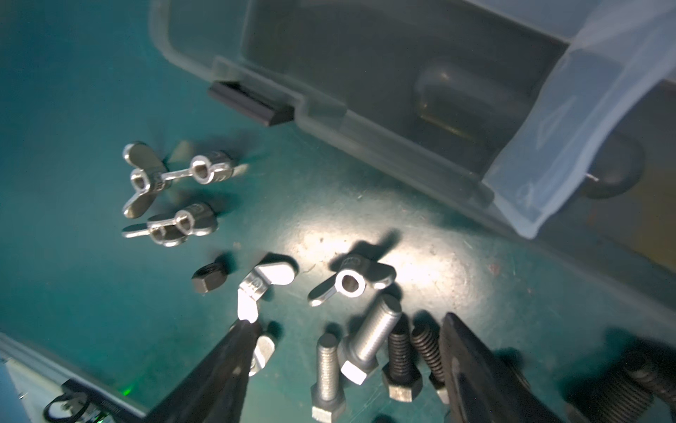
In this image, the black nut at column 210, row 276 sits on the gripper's left.
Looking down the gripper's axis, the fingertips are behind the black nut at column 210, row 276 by 0.07 m.
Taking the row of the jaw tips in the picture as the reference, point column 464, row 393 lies below it.
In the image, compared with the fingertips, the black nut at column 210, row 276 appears higher.
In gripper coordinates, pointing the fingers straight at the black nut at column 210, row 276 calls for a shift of 0.09 m left and 0.03 m down.
